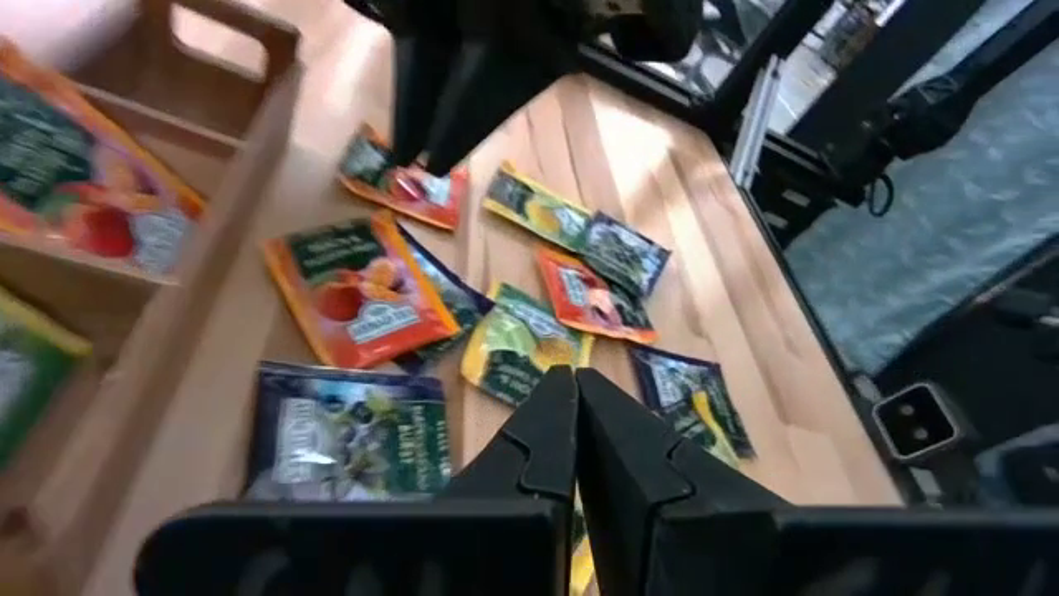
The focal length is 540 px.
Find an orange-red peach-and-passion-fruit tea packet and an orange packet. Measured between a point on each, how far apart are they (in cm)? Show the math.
Orange-red peach-and-passion-fruit tea packet: at (93, 196), depth ≈ 18.5 cm
Orange packet: at (598, 308), depth ≈ 32.9 cm
Gap across the image ≈ 19.7 cm
Depth gap = 32.9 - 18.5 = 14.4 cm
Distance = sqrt(gap across the image^2 + depth gap^2) = sqrt(19.7^2 + 14.4^2) = 24.4 cm
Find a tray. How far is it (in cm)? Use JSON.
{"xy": [207, 110], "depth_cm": 27.7}
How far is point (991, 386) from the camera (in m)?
1.65
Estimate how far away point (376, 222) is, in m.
0.28
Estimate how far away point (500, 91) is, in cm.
22.7
